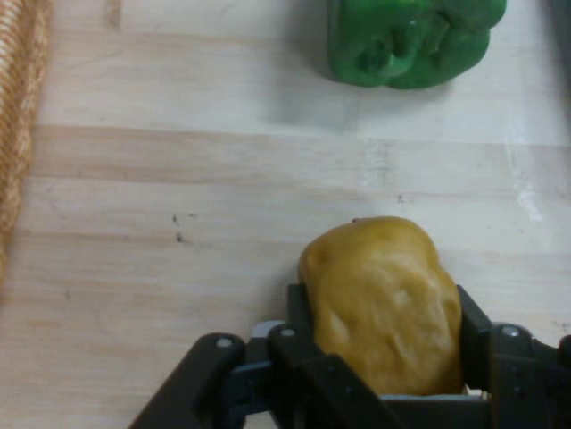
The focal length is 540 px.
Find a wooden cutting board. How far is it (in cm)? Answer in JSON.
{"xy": [161, 233], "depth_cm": 22.7}
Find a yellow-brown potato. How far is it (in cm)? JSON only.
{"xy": [383, 304], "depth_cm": 15.5}
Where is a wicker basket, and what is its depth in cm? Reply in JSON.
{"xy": [16, 124], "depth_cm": 17.7}
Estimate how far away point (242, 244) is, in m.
0.226
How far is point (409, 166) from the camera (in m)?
0.236
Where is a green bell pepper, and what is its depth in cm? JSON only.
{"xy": [409, 40], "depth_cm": 21.0}
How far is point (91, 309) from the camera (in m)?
0.219
